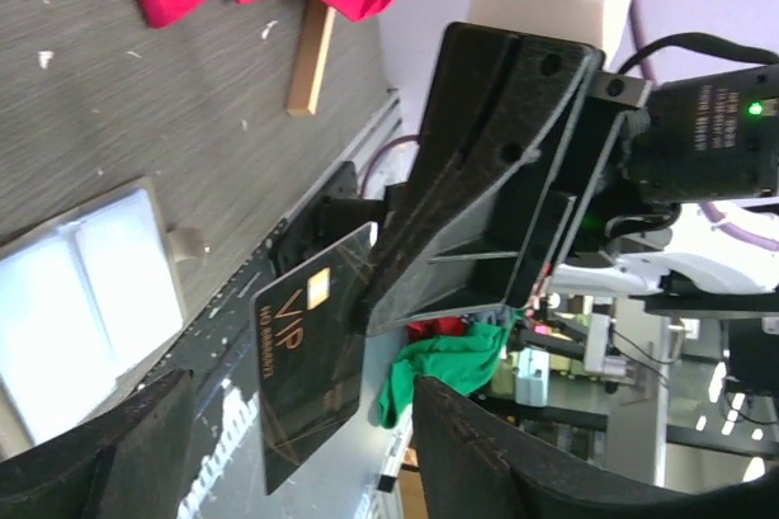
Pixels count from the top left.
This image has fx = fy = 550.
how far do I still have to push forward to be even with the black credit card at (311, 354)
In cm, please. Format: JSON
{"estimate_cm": 1.5}
